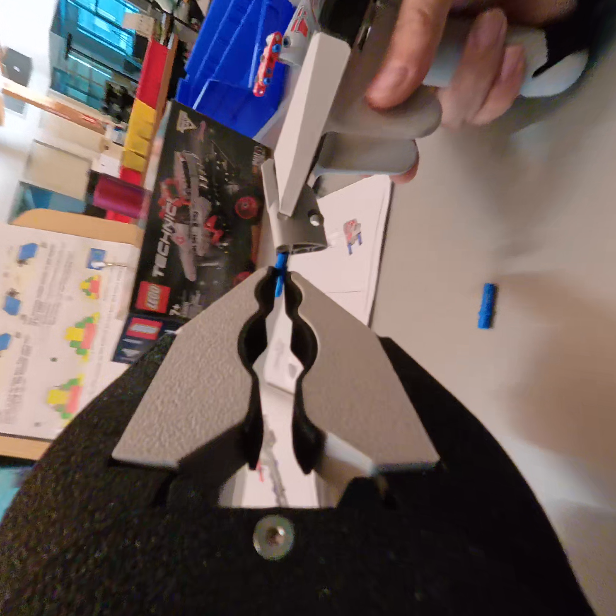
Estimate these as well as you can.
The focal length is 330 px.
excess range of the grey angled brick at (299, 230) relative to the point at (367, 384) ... 5.3cm
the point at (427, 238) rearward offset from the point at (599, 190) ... 6.7cm
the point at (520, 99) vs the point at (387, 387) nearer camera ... the point at (387, 387)
